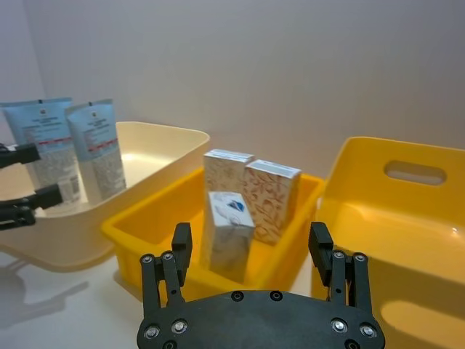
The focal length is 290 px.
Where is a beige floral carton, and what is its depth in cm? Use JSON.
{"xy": [270, 182], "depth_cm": 34.6}
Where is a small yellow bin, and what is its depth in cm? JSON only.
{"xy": [139, 230], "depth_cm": 33.4}
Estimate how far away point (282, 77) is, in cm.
46.2
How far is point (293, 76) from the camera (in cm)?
45.4
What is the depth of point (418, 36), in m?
0.363
